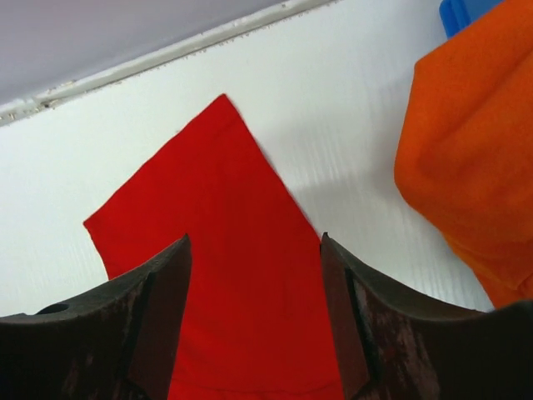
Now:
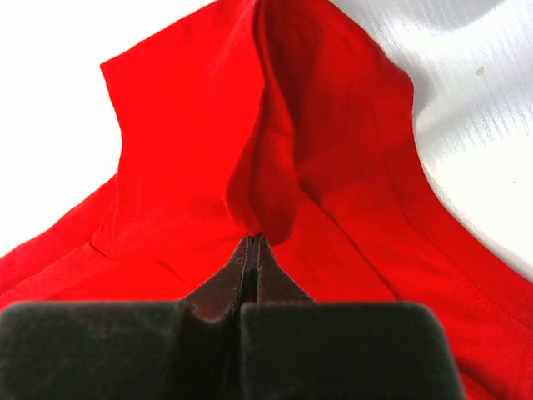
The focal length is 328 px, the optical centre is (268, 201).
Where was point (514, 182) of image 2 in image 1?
out of view
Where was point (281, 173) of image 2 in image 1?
out of view
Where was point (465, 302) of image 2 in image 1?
out of view
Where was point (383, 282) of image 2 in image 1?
out of view
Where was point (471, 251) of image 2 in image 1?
out of view
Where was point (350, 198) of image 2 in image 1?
out of view
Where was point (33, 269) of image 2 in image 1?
out of view
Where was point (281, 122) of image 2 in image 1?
out of view
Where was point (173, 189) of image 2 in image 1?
out of view
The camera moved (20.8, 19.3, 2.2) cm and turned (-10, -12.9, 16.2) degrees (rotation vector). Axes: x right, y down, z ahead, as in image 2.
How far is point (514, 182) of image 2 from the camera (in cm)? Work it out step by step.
In image 1: out of view, so can't triangulate
Estimated depth ≈ 16.5 cm
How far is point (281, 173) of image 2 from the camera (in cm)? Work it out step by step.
In image 1: out of view, so can't triangulate
Estimated depth ≈ 20.8 cm
